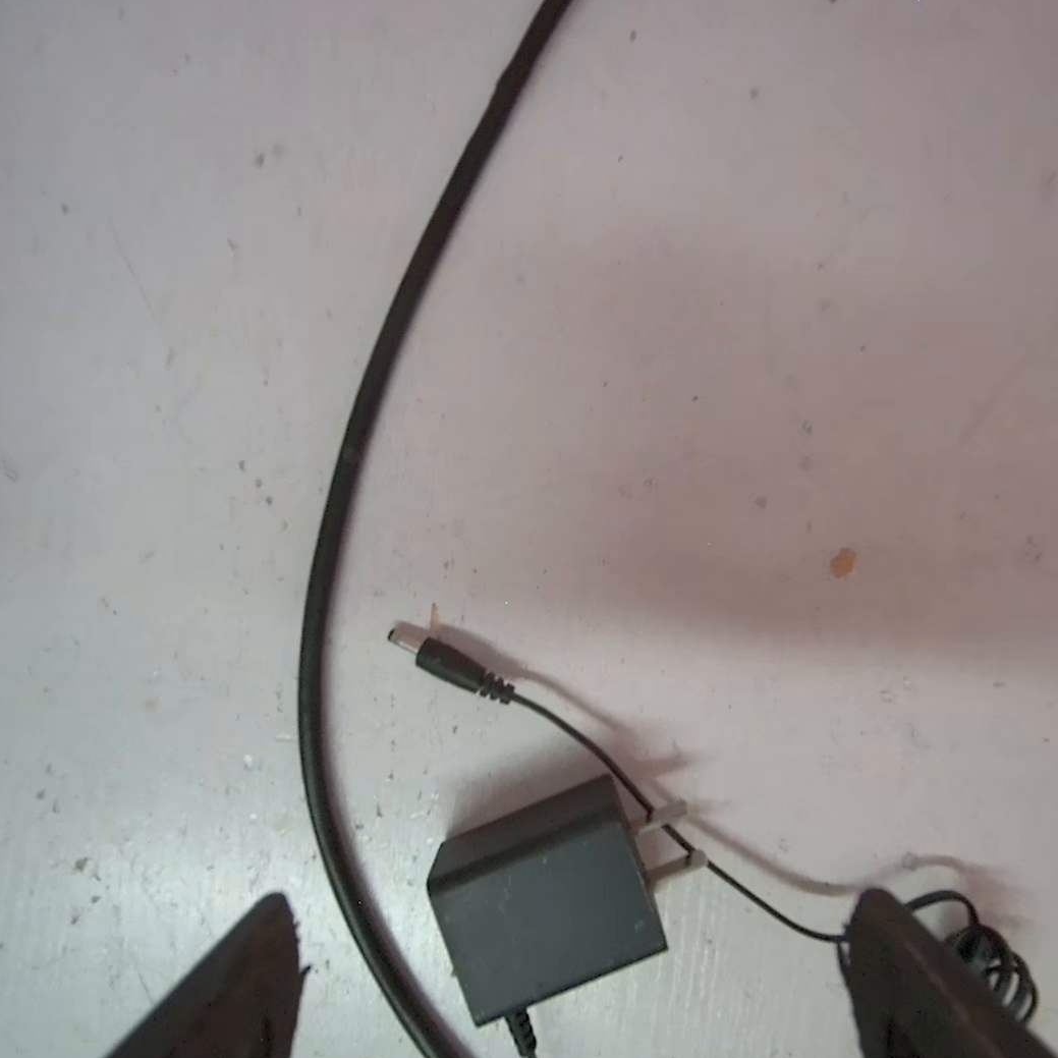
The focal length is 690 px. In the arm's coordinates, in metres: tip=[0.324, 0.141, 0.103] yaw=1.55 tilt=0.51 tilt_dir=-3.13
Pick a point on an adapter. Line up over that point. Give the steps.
Adapter: at (543, 905)
Going straight down, the gripper lands at: (562, 753)
Gap right in the image ≈ -0.004 m
Gap up in the image ≈ -0.026 m
Image right, in the arm's axes = (cos(yaw), sin(yaw)) = (cos(1.55), sin(1.55)) = (0.021, 1.000)
Image up, in the arm's axes = (-sin(yaw), cos(yaw)) = (-1.000, 0.021)
Move = gap right × image right + gap up × image up = -0.004 × (0.021, 1.000) + (-0.026) × (-1.000, 0.021) = (0.026, -0.005) m
Goal = tip + move = (0.324, 0.141) + (0.026, -0.005) = (0.350, 0.136) m
Length of the move = √(0.026² + (-0.005)²) = 0.026 m
Lined up before moving (within 0.02 m)? 0.026 ≥ 0.02, so no
